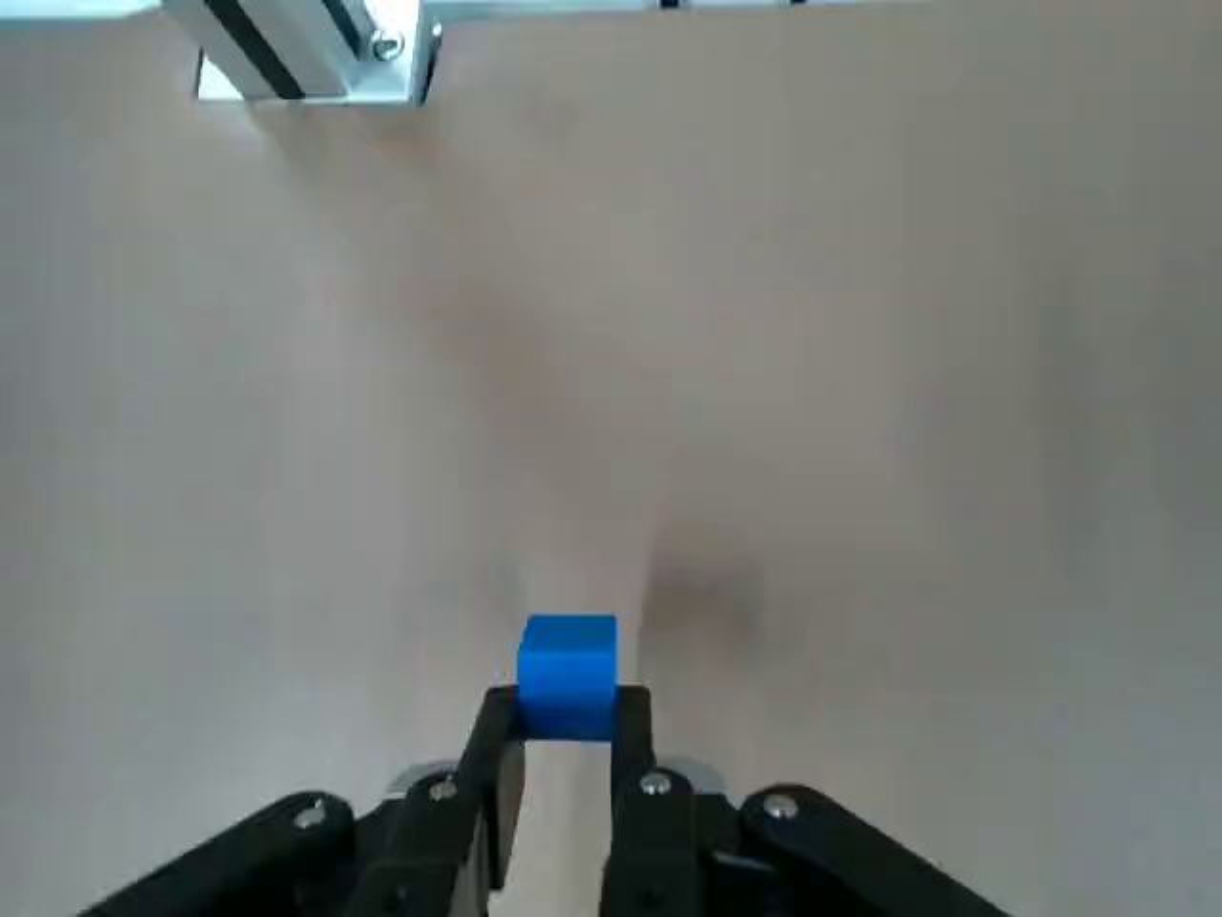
Edge to edge, how wide is the blue cube (inches)?
=> About 0.8 in.
Measure the straight-line distance from the blue cube at (566, 669) to the metal post at (304, 46). In inches, please.
=> Approximately 8.2 in.
What's the camera's distance to the metal post (inches)?
=> Approximately 9.0 in.
